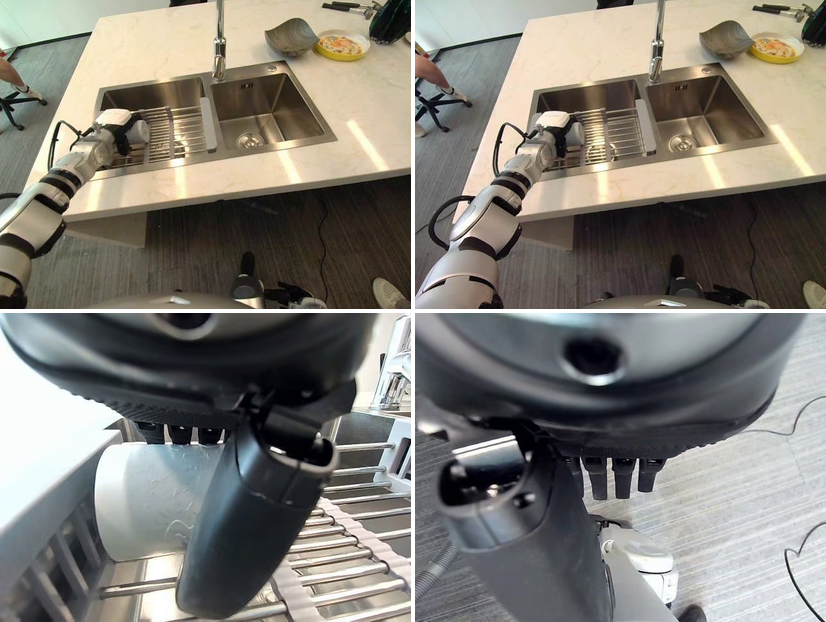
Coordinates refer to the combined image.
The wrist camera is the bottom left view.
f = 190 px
Say the depth of point column 325, row 575.
0.120 m
Taking depth into account, what's the distance between point column 118, row 467 and point column 231, row 594?
0.077 m
Distance, point column 220, row 432 to point column 103, row 329?
0.068 m
Based on this photo, what's the distance between point column 8, row 561 and point column 325, row 575?
0.153 m
At what distance from the camera does point column 8, row 561 appear?
0.066 m
Of point column 231, row 594 and point column 118, row 467, which one is farther from the camera?
point column 118, row 467
What distance is point column 169, row 482 from the camera at?
0.097 m
